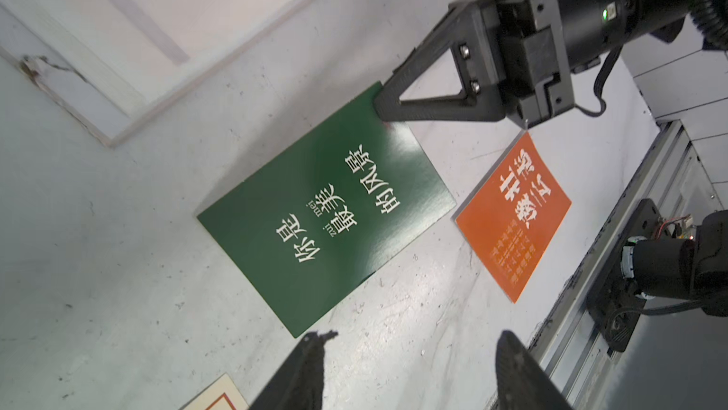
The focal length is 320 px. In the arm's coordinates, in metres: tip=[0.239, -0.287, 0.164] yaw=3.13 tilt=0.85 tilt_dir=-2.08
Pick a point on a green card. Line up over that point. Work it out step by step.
Green card: at (313, 223)
Where the gripper would land: (301, 293)
Error right in the image ≈ 0.002 m
Error up in the image ≈ 0.042 m
Image right, in the arm's axes = (cos(yaw), sin(yaw)) = (cos(3.13), sin(3.13)) = (-1.000, 0.012)
Image up, in the arm's axes = (-sin(yaw), cos(yaw)) = (-0.012, -1.000)
Move = error right · image right + error up · image up = 0.002 · (-1.000, 0.012) + 0.042 · (-0.012, -1.000) = (-0.003, -0.042) m
New position = tip + move = (0.239, -0.287) + (-0.003, -0.042) = (0.236, -0.329) m
Distance to move = √((-0.003)² + (-0.042)²) = 0.042 m
Lined up to begin with (within 0.02 m)? 0.042 ≥ 0.02, so no
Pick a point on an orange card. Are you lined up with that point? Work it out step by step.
Orange card: at (509, 219)
Where the gripper would land: (301, 293)
Error right in the image ≈ 0.203 m
Error up in the image ≈ 0.054 m
Image right, in the arm's axes = (cos(yaw), sin(yaw)) = (cos(3.13), sin(3.13)) = (-1.000, 0.012)
Image up, in the arm's axes = (-sin(yaw), cos(yaw)) = (-0.012, -1.000)
Move = error right · image right + error up · image up = 0.203 · (-1.000, 0.012) + 0.054 · (-0.012, -1.000) = (-0.204, -0.052) m
New position = tip + move = (0.239, -0.287) + (-0.204, -0.052) = (0.035, -0.339) m
Distance to move = √((-0.204)² + (-0.052)²) = 0.211 m
Lined up (within 0.02 m)? 0.211 ≥ 0.02, so no
